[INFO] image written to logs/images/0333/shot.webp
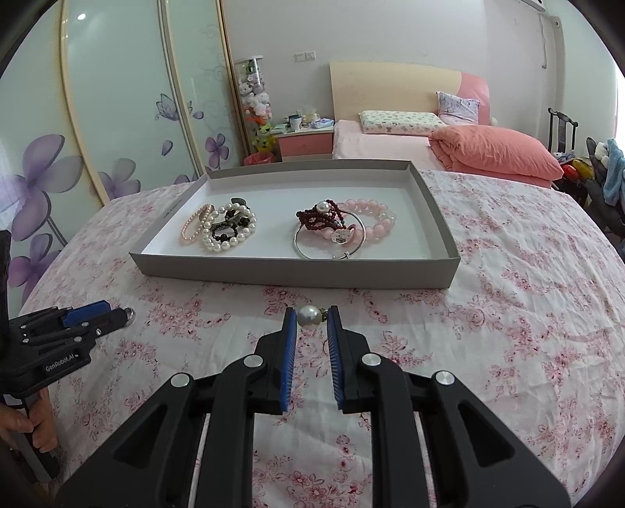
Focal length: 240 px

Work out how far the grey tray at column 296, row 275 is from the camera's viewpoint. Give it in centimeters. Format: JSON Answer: {"estimate_cm": 18.8}
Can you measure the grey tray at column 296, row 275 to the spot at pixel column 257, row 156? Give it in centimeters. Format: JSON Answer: {"estimate_cm": 199.7}
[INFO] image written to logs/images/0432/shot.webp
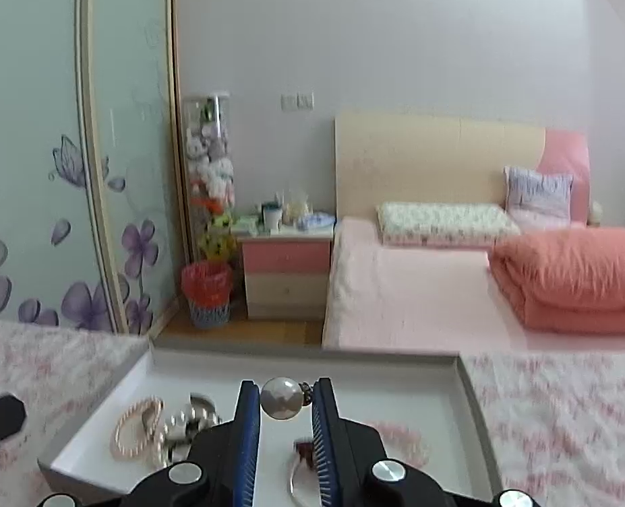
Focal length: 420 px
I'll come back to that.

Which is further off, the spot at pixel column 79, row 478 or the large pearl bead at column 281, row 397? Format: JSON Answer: {"estimate": "spot at pixel column 79, row 478"}
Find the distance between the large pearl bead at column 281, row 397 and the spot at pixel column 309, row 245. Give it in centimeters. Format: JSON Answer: {"estimate_cm": 187.9}
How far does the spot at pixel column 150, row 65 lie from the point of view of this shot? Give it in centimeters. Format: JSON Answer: {"estimate_cm": 185.2}
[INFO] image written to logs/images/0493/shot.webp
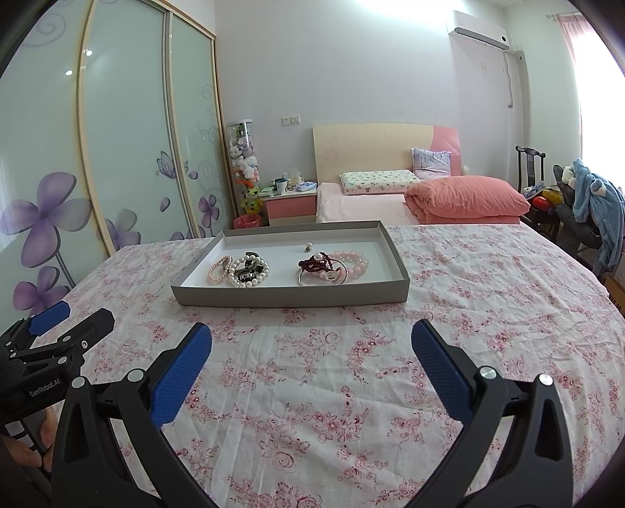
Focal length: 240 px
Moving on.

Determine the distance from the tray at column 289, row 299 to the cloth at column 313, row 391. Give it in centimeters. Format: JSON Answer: {"estimate_cm": 12.4}
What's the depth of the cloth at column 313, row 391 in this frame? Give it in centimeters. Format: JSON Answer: {"estimate_cm": 19.1}
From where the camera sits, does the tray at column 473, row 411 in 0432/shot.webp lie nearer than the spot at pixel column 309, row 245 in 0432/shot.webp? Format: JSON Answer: {"estimate": true}
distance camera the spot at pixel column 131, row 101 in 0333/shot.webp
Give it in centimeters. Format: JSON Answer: {"estimate_cm": 77.7}
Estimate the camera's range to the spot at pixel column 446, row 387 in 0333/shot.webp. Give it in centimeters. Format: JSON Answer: {"estimate_cm": 5.7}
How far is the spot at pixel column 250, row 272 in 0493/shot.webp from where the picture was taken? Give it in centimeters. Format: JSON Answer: {"estimate_cm": 37.0}
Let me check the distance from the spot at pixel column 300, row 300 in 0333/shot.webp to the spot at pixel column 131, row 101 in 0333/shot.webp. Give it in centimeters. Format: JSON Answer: {"estimate_cm": 135.8}
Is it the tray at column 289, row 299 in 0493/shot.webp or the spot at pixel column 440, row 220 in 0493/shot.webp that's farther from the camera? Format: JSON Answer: {"estimate": "spot at pixel column 440, row 220 in 0493/shot.webp"}
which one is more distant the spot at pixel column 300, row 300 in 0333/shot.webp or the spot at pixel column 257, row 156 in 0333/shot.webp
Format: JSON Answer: {"estimate": "spot at pixel column 257, row 156 in 0333/shot.webp"}
